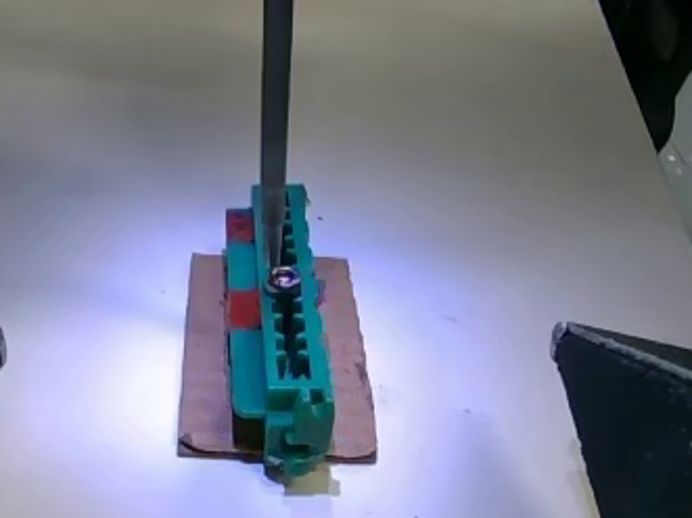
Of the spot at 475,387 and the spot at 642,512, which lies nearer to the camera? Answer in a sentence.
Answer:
The nearer to the camera, of the spot at 475,387 and the spot at 642,512, is the spot at 642,512.
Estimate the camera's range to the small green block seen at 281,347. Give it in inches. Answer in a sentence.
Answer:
The camera sees the small green block seen at 281,347 at a depth of 4.5 inches.
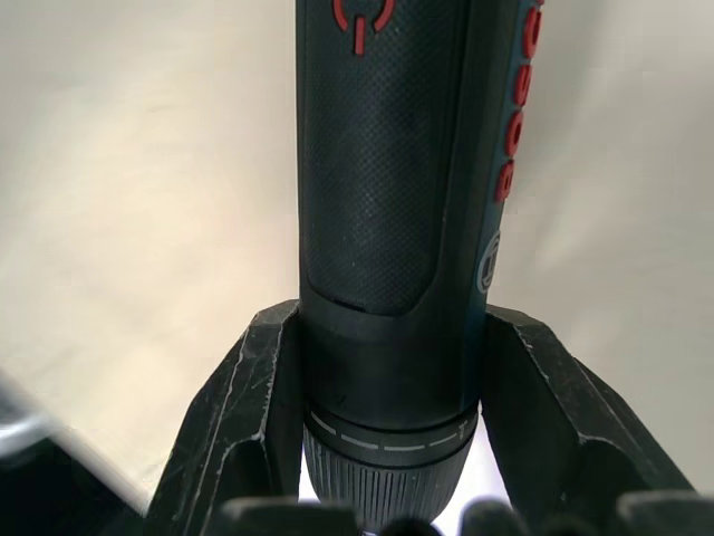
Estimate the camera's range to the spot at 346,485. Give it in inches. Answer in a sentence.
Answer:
The camera sees the spot at 346,485 at a depth of 3.4 inches.
